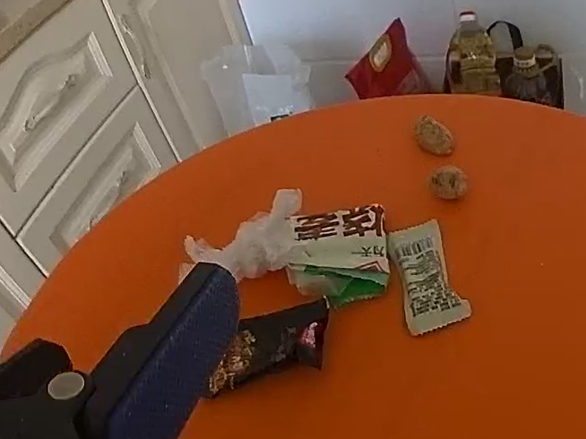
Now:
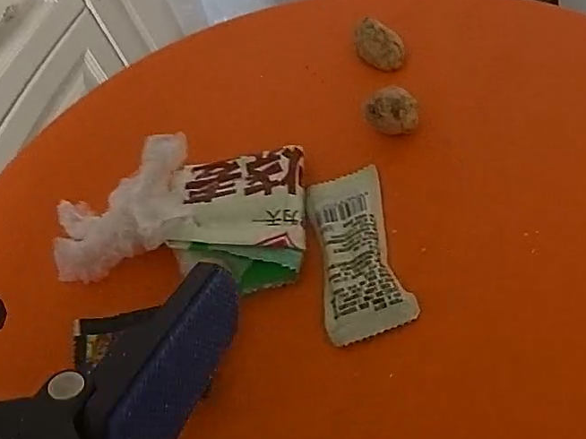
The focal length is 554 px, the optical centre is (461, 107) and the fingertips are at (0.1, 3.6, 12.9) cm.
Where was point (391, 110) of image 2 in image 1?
[449, 182]
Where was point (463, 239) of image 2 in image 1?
[500, 268]
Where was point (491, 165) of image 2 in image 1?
[518, 220]
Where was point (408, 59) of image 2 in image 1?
[455, 147]
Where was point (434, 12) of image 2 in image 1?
[473, 113]
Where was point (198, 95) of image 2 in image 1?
[290, 167]
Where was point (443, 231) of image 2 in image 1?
[487, 263]
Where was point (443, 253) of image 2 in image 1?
[487, 277]
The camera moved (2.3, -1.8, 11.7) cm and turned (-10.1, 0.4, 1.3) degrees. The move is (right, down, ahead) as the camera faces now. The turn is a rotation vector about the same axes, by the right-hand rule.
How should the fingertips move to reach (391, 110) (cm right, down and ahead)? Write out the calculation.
Match in image 1: (449, 182)
Lens distortion: small
Corrected for the turn = (449, 182) rotated by (10.1, -0.4, -1.3) degrees = (446, 84)
Shift in x = 446 - 391 = 55 px
Pixels from centre = 446 - 461 = -15 px
Depth = (focal length · move right - pixels from centre · move ahead) / shift = (554 · 2.3 - (-15) · 11.7) / 55 = (1274.2 - (-175.5)) / 55 = 1449.7 / 55 = 26.4 cm
Right of the camera = (x - centre x) · depth / focal length = (391 - 461) · 26.4 / 554 = -3.3 cm
Down from the camera = (y - centre y) · depth / focal length = (110 - 107) · 26.4 / 554 = 0.1 cm
From the fingertips = (right, down, depth) - fingertips = (-3.3, 0.1, 26.4) - (0.1, 3.6, 12.9) = (-3.4, -3.5, 13.5) cm
Would closing now pinch that exact spot? no
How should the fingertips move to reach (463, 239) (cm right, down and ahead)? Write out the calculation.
Match in image 1: (500, 268)
Lens distortion: small
Corrected for the turn = (500, 268) rotated by (10.1, -0.4, -1.3) degrees = (497, 165)
Shift in y = 165 - 239 = -74 px
Pixels from centre = 165 - 107 = 58 px
Depth = (focal length · move down - pixels from centre · move ahead) / shift = (554 · (-1.8) - 58 · 11.7) / (-74) = (-997.2 - 678.6) / (-74) = -1675.8 / (-74) = 22.6 cm
Right of the camera = (x - centre x) · depth / focal length = (463 - 461) · 22.6 / 554 = 0.1 cm
Down from the camera = (y - centre y) · depth / focal length = (239 - 107) · 22.6 / 554 = 5.4 cm
From the fingertips = (right, down, depth) - fingertips = (0.1, 5.4, 22.6) - (0.1, 3.6, 12.9) = (0.0, 1.8, 9.7) cm
Would closing now pinch that exact spot? no
